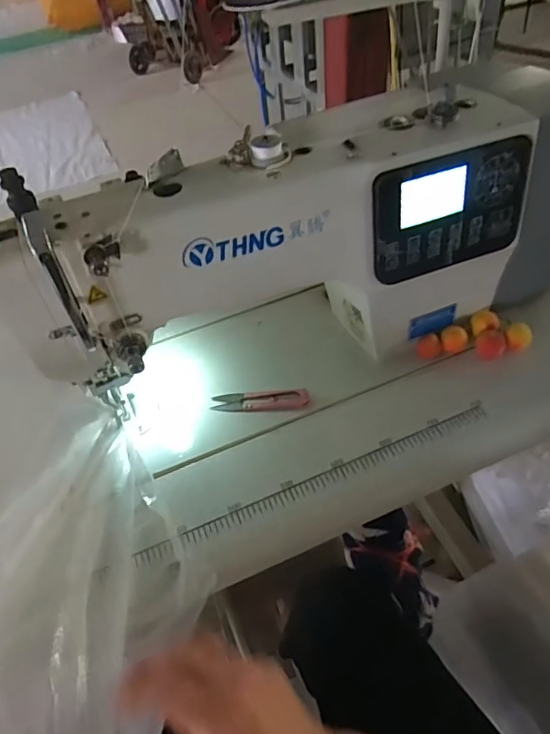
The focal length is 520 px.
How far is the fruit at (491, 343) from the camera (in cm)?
55.0
